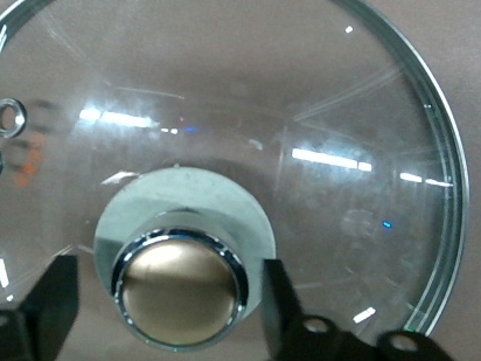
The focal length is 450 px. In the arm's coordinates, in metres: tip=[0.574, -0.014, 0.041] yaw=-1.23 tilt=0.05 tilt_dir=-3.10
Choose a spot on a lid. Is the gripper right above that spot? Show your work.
Lid: pixel (187, 112)
Going straight down, the gripper lands at: (169, 294)
Error right in the picture ≈ 0.006 m
Error up in the picture ≈ 0.062 m
Picture right, in the arm's axes = (cos(yaw), sin(yaw)) = (cos(-1.23), sin(-1.23)) = (0.334, -0.942)
Picture up, in the arm's axes = (-sin(yaw), cos(yaw)) = (0.942, 0.334)
Move = error right · picture right + error up · picture up = 0.006 · (0.334, -0.942) + 0.062 · (0.942, 0.334) = (0.060, 0.015) m
Target = tip + move = (0.574, -0.014) + (0.060, 0.015) = (0.634, 0.001) m
Length of the move = √(0.060² + 0.015²) = 0.062 m
Lined up (within 0.02 m)? 0.062 ≥ 0.02, so no
